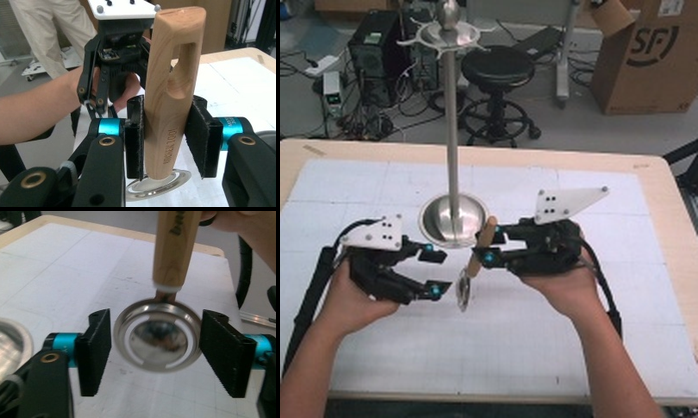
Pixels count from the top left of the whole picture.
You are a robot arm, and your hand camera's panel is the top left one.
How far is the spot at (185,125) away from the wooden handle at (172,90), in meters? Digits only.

0.022

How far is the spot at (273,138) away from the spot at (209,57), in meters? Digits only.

0.379

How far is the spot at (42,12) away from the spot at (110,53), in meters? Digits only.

1.150

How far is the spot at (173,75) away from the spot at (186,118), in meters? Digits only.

0.023

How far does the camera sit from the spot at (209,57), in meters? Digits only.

0.619

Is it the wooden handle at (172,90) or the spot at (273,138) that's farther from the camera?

spot at (273,138)

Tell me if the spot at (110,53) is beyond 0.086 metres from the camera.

yes

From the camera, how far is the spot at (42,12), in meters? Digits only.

1.111

